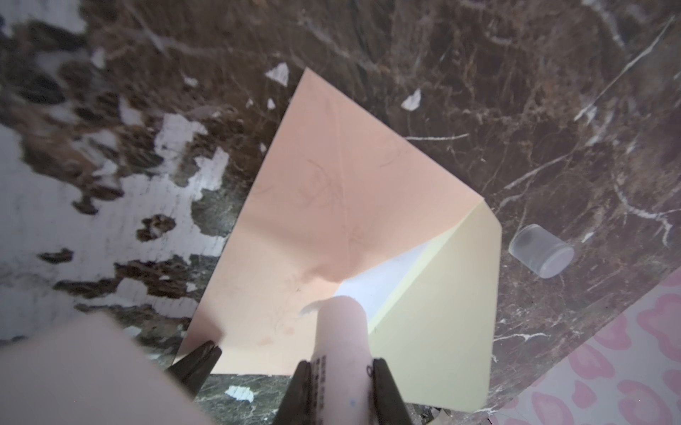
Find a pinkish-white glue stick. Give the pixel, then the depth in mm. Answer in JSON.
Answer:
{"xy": [341, 323], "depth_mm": 96}

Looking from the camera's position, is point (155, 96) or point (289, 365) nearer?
point (155, 96)

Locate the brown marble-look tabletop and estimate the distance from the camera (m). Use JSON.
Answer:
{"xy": [515, 91], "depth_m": 0.108}

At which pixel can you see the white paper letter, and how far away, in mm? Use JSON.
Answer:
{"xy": [383, 279], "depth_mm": 145}

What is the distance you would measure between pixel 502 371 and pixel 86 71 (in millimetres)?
459

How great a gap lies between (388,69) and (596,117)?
132 millimetres

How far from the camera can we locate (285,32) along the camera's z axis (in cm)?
7.3

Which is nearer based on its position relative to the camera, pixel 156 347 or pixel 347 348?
pixel 347 348

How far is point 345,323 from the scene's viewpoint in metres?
0.096

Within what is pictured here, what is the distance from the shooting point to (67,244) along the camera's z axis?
85 mm

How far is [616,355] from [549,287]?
339 mm

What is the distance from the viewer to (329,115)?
8.9 cm

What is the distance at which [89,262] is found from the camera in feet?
0.295

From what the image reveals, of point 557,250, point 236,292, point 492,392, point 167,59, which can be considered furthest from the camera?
point 492,392

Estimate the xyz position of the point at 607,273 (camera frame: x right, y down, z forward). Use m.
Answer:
(0.290, 0.061, 0.257)

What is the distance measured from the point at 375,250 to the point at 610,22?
14.2 cm

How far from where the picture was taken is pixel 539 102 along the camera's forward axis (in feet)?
0.379

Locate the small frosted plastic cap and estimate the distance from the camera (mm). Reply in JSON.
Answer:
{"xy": [541, 256], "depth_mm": 154}

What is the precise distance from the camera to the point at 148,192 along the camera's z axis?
8.4cm

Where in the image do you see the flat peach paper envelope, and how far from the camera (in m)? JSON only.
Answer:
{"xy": [332, 191], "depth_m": 0.104}

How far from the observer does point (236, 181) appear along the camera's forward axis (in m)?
0.091

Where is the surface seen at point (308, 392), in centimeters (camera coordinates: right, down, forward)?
(-1.0, 5.4, 7.7)
